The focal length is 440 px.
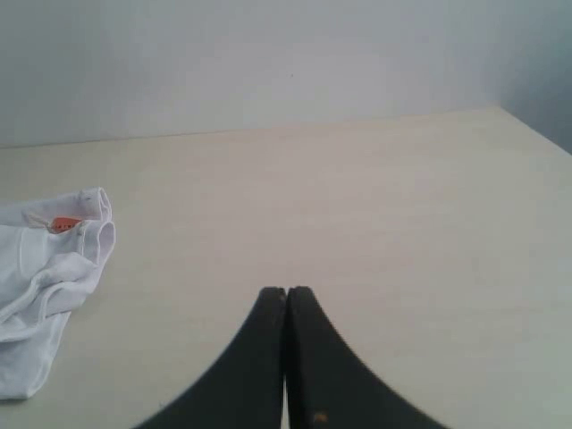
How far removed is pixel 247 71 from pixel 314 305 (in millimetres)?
571

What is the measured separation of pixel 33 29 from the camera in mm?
574

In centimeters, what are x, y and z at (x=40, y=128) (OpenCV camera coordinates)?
(-36.2, -10.3, 66.0)

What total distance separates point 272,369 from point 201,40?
58.8 centimetres

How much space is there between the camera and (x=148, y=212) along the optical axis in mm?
497

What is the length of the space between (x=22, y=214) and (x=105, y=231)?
8.7 centimetres

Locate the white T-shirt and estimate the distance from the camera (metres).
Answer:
(45, 278), 0.382 metres

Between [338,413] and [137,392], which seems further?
[137,392]

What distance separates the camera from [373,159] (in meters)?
0.583

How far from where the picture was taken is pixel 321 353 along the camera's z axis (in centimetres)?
8.3

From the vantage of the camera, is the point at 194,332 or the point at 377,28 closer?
the point at 194,332

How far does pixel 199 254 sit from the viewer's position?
430 millimetres

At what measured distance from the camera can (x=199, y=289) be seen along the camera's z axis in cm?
39.0

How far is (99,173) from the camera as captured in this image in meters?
0.583

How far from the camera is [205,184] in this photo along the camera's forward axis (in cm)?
54.6

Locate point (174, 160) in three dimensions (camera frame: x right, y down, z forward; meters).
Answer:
(-0.151, -0.052, 0.607)

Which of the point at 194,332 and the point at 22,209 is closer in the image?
the point at 194,332

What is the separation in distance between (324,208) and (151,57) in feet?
1.079
